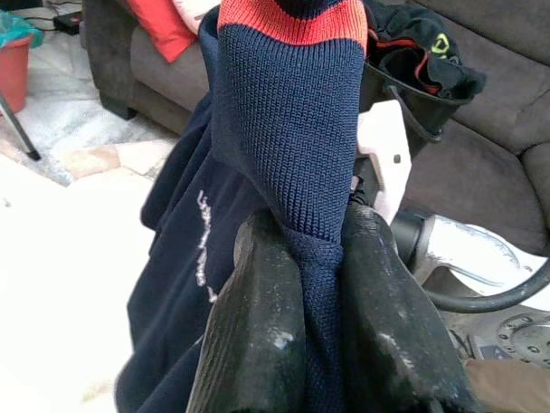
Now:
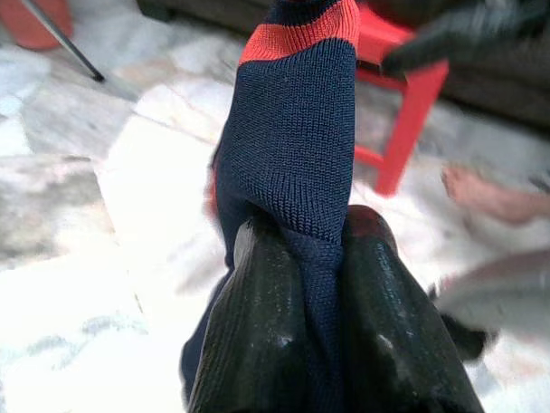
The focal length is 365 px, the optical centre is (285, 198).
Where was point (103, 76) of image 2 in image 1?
[39, 154]
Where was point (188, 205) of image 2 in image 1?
[88, 309]
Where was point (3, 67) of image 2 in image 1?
out of view
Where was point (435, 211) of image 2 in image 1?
hidden
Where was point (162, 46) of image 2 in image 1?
[113, 139]
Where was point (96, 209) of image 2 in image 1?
out of view
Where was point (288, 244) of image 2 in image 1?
on the gripper
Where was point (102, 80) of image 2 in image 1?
[37, 158]
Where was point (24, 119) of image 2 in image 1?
out of view
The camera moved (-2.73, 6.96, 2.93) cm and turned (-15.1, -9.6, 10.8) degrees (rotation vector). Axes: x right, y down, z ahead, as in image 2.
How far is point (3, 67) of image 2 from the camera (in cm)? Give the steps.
Same point in image 1: out of view, so can't triangulate
Depth by eye ~ 102.9 cm
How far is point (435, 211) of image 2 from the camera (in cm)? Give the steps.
Same point in image 1: hidden, so can't triangulate
Depth by eye ~ 99.9 cm
